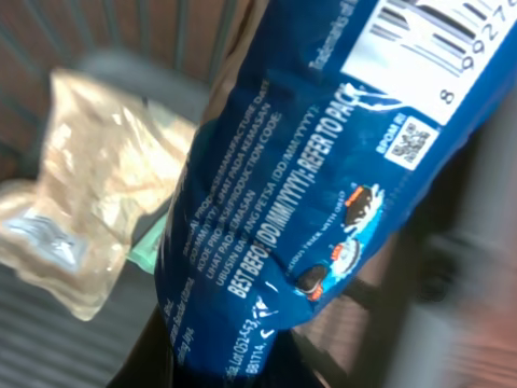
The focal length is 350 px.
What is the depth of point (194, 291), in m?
0.063
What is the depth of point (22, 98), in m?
0.312
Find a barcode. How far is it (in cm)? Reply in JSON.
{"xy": [428, 43], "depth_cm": 4.8}
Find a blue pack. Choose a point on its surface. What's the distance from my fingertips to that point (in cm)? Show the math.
Where the fingertips would meet: at (206, 318), depth: about 9.5 cm
Blue pack: at (375, 77), depth: about 4.9 cm
Ahead = object depth - fingertip depth = 4.9 - 9.5 = -4.6 cm
Right of the fingertips: about 2.4 cm
Down from the fingertips: about -5.0 cm
Distance = sqrt(ahead^2 + right^2 + down^2) = sqrt((-4.6)^2 + 2.4^2 + (-5.0)^2) = 7.2 cm
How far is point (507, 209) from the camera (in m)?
0.437
